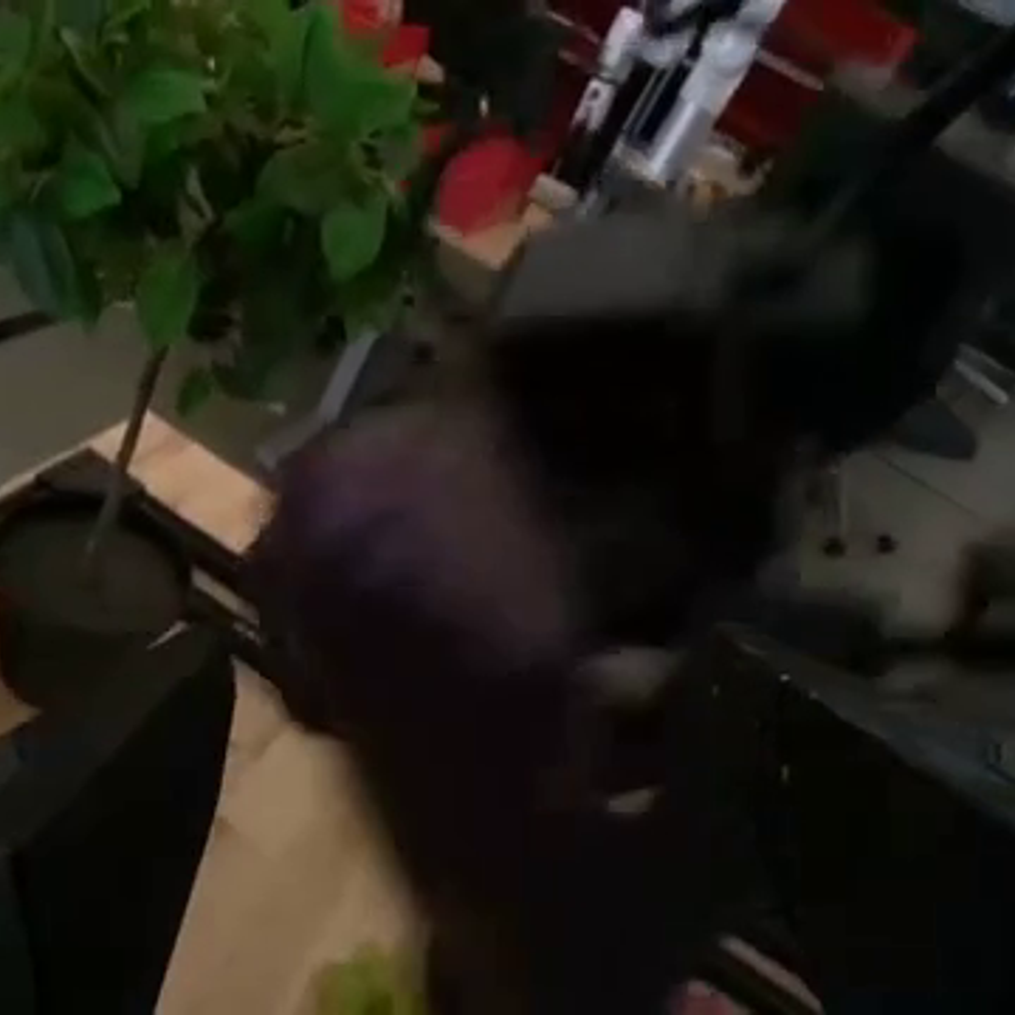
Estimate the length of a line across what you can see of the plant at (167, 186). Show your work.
Real size ≈ 17.1 cm
Edge pixels: (15, 273), (378, 68)
Apparent size = sqrt((378 - 15)^2 + (273 - 68)^2) = 417 px
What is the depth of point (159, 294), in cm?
37.4
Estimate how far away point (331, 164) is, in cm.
37.0
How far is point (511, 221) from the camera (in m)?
1.991
